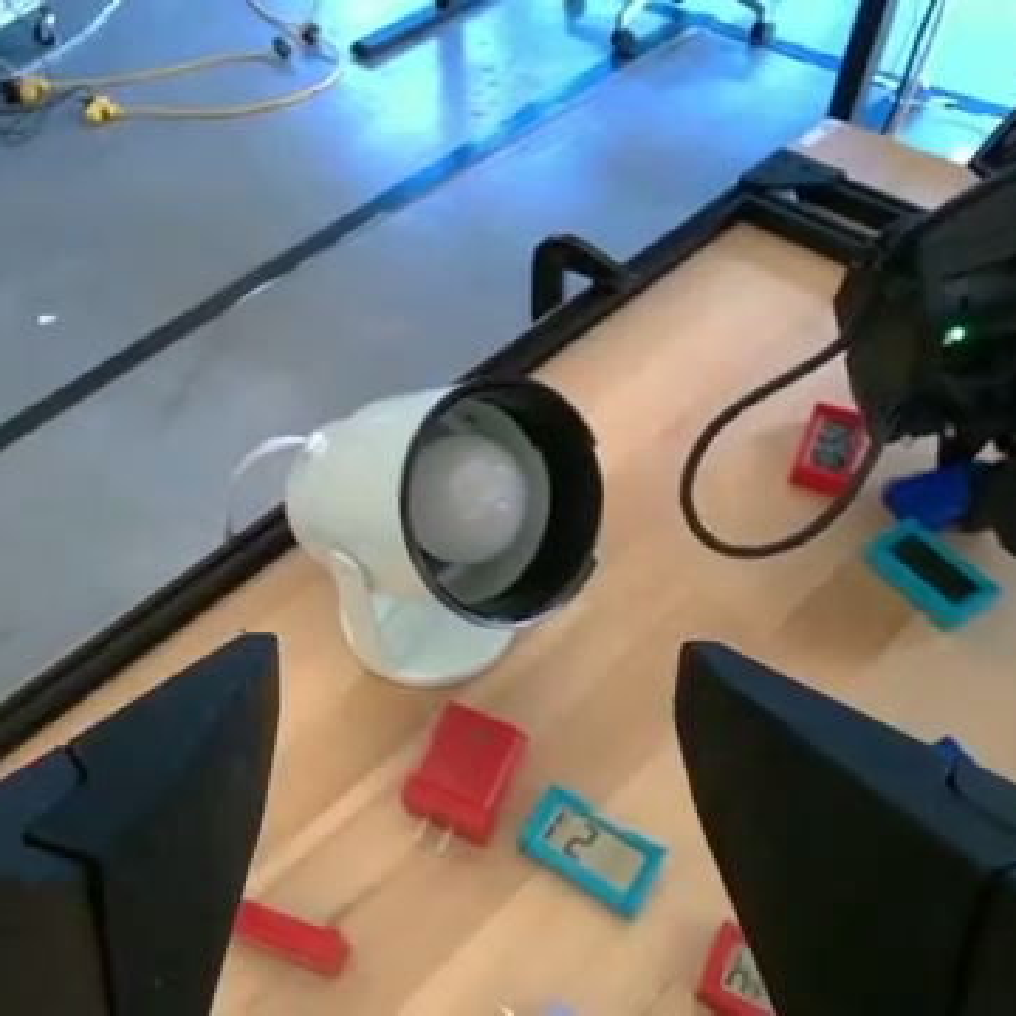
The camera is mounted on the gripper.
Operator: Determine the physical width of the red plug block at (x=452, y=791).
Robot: Around 41 millimeters.
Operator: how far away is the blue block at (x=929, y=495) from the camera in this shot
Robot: Around 533 millimeters.
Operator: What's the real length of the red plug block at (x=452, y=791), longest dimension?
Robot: Around 59 millimeters.
